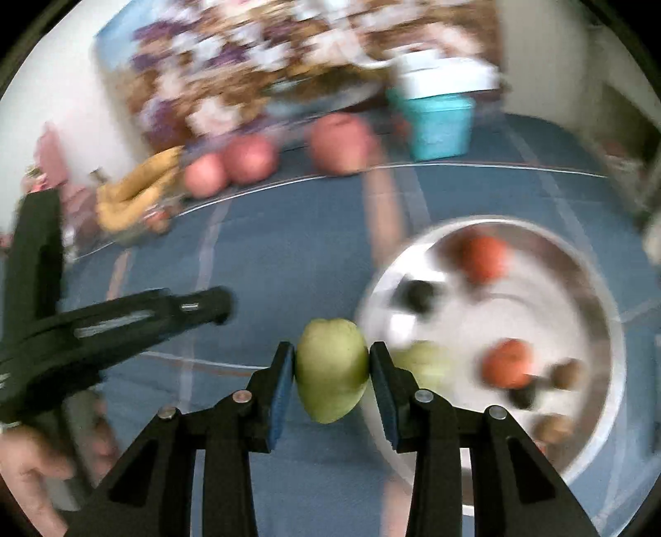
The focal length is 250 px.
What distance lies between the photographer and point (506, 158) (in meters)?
0.24

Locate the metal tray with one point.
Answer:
(607,330)

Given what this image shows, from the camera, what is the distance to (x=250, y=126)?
30.7 cm

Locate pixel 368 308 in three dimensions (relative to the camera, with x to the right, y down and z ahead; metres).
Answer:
(0.026, 0.017, 0.171)

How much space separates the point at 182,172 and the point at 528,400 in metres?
0.48

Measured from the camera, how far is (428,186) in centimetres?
24.4

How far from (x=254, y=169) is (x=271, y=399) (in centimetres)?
29.4

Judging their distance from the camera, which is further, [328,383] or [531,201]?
[531,201]

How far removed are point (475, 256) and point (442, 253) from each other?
2.9cm

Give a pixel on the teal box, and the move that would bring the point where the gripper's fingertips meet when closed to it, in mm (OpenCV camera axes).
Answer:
[439, 125], offset (121, -212, 92)

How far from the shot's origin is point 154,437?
52 millimetres

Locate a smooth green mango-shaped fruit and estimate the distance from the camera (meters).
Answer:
(332, 371), 0.103 meters

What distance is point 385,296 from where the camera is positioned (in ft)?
0.58

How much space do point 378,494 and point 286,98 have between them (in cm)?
43.9

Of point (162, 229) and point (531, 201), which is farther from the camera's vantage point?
point (162, 229)

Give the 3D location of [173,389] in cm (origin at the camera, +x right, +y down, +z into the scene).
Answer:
(-15.9, 10.8, 20.7)

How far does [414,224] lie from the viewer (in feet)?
0.73

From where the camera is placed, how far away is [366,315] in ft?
0.56

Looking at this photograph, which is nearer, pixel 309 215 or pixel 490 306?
pixel 490 306

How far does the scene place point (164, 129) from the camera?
29.0cm
